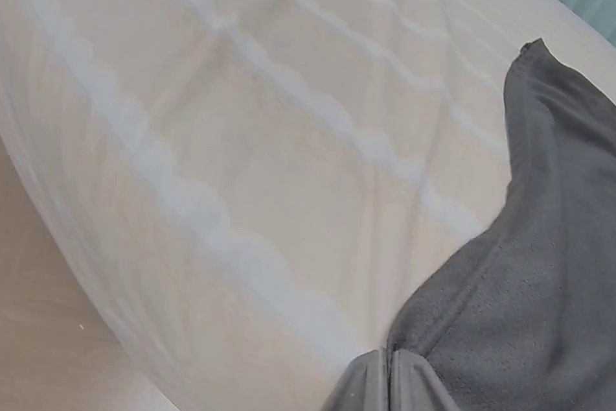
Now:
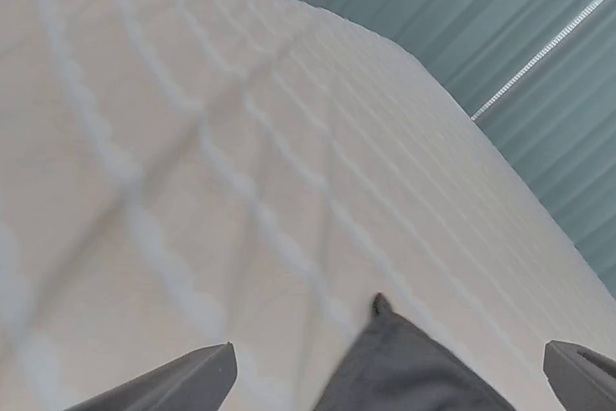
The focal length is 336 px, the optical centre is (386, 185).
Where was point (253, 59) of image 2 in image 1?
out of view
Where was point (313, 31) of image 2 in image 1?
out of view
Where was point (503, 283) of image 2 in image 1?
[582, 63]
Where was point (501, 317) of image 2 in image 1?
[584, 76]
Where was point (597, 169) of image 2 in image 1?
out of view
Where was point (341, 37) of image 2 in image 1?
out of view
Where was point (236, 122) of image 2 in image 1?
out of view
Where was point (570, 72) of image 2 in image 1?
out of view
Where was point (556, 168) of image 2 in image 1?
out of view
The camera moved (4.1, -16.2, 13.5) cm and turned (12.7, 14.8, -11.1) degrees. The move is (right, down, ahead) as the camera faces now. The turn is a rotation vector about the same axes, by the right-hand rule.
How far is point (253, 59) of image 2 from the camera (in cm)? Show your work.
In image 1: out of view, so can't triangulate
Estimated depth ≈ 34.4 cm
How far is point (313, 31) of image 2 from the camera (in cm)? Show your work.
In image 1: out of view, so can't triangulate
Estimated depth ≈ 56.9 cm
